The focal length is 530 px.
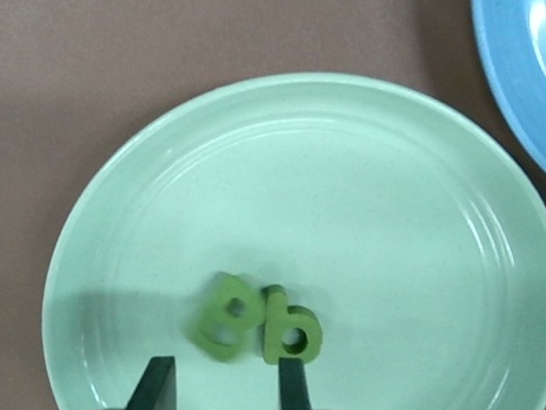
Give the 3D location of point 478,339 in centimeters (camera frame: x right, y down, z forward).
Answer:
(8.6, 5.6, 22.5)

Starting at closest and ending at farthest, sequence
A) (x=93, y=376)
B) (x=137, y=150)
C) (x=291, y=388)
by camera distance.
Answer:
(x=291, y=388) < (x=137, y=150) < (x=93, y=376)

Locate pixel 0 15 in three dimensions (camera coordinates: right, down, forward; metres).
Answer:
(-0.101, -0.070, 0.194)

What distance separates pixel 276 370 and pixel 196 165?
0.310 ft

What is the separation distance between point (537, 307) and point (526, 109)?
0.252 feet

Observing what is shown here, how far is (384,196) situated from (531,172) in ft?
0.204

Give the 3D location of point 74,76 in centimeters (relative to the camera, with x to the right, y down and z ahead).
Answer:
(-7.6, -4.9, 20.0)

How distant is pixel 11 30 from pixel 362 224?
154mm

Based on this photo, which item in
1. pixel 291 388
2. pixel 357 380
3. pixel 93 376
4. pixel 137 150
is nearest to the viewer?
pixel 291 388

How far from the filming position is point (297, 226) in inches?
8.40

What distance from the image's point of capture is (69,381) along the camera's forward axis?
202 mm

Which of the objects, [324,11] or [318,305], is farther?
[318,305]

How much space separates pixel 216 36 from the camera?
200 millimetres

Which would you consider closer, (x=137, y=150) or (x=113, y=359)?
(x=137, y=150)

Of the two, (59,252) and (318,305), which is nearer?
(59,252)

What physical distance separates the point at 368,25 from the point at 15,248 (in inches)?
6.53

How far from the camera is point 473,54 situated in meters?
0.207

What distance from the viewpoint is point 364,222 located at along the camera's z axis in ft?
0.703

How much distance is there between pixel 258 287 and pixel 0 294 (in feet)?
0.354

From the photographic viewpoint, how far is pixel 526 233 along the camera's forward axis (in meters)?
0.200

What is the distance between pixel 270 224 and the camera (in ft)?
0.697

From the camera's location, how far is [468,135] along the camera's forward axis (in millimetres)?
186

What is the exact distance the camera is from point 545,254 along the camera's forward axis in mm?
198
